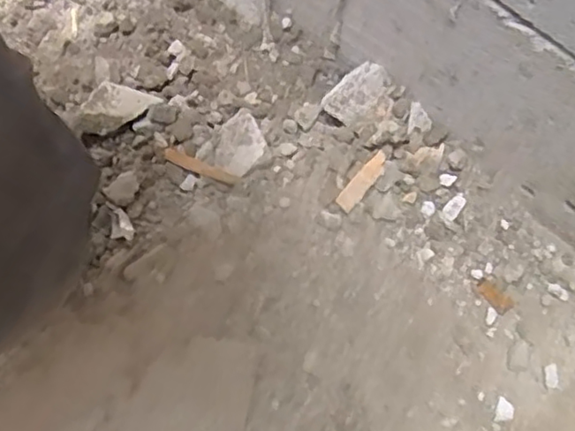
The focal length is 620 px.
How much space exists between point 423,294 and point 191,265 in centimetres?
20.4

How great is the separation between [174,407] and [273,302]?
11.7 centimetres

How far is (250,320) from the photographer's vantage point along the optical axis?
0.521 metres

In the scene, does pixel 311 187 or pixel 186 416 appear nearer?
pixel 186 416

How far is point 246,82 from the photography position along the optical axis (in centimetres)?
60.3

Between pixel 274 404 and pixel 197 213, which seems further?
pixel 197 213

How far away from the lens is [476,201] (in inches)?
21.74

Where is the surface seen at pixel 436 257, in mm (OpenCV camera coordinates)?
(131, 37, 546)

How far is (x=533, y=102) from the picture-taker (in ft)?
1.453

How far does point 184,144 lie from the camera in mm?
573

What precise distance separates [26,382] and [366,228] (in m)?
0.313

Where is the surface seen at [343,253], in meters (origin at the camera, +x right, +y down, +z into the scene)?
(0.049, 0.033, 0.551)

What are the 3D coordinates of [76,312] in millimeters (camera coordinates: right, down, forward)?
(-177, 81, 521)

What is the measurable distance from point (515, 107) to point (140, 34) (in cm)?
37.6

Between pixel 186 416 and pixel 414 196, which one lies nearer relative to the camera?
pixel 186 416

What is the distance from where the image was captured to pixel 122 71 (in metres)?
0.611

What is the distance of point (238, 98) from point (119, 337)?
0.806 feet

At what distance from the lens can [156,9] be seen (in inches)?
25.10

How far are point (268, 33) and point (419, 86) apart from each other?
171 millimetres

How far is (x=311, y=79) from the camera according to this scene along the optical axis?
0.598 m

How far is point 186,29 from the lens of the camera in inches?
24.84
